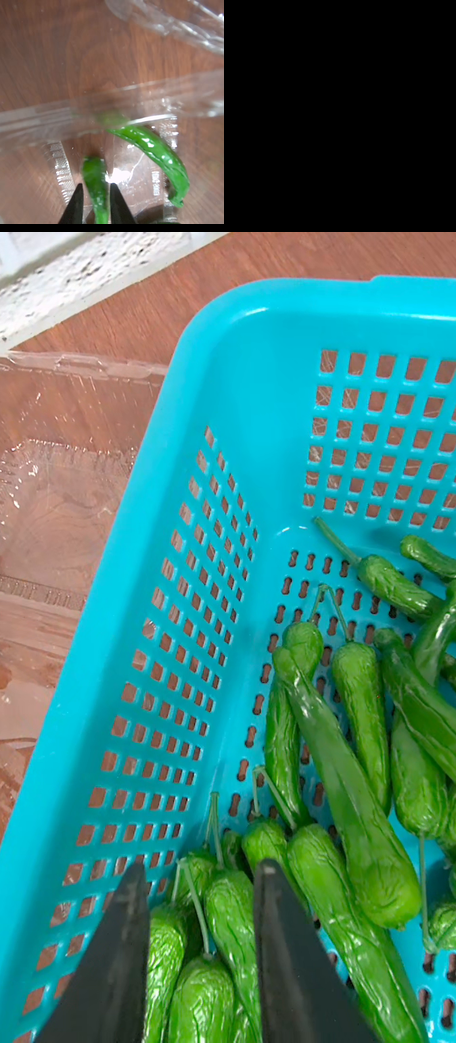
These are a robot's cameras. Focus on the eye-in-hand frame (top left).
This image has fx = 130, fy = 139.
What's the camera's distance to the pepper at pixel column 94, row 170? [centimetres]
Answer:
roughly 9.0 centimetres
What's the camera's distance to the surface at column 127, row 115? [centimetres]
Answer:
roughly 8.9 centimetres
Estimate, in the real 3D scene, the distance from the surface at column 173, row 200 to the pepper at pixel column 94, row 170. [centimetres]
Answer:
roughly 7.5 centimetres
